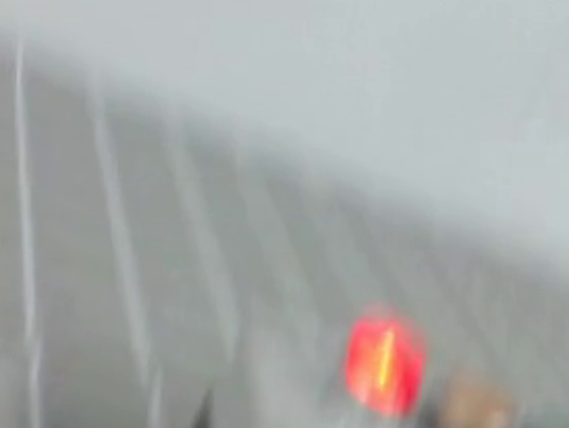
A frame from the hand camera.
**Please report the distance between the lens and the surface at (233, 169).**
77.7 cm

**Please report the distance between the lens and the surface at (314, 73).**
75.5 cm

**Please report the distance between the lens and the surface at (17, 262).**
53.8 cm

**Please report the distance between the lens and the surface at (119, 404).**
47.0 cm

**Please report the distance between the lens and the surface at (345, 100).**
76.6 cm

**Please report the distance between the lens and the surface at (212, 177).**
74.3 cm

